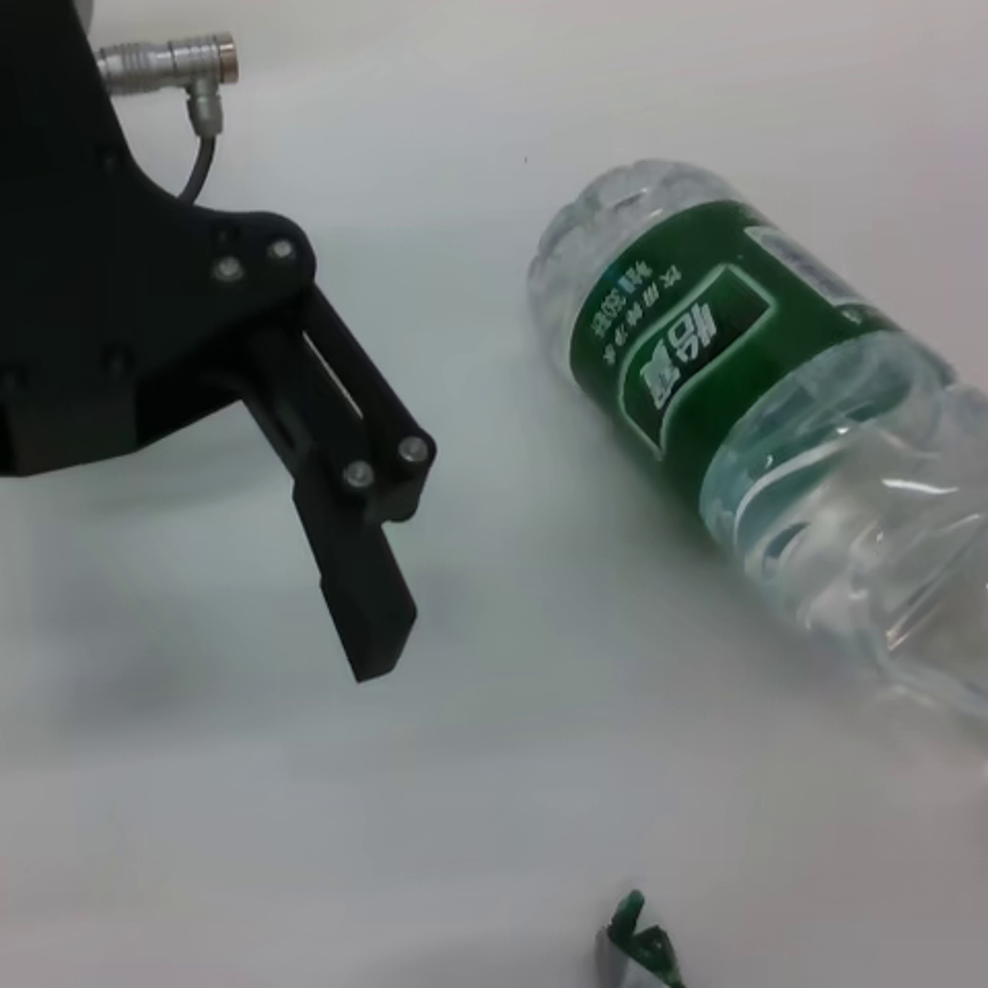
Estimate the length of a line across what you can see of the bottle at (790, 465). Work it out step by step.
Physical span ≈ 5.8 cm
Endpoints: (724, 548), (901, 329)
Span in the image = √((901 - 724)² + (548 - 329)²) = 282 px
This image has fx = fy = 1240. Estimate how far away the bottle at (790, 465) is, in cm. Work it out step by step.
Distance from the camera = focal length · physical span / span in the image = 1240 · 5.8 / 282 = 25.5 cm
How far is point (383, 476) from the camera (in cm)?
19.5
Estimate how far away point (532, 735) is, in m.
0.271
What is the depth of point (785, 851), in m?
0.250
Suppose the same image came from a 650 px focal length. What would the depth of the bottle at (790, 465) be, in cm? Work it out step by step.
Distance from the camera = focal length · physical span / span in the image = 650 · 5.8 / 282 = 13.4 cm
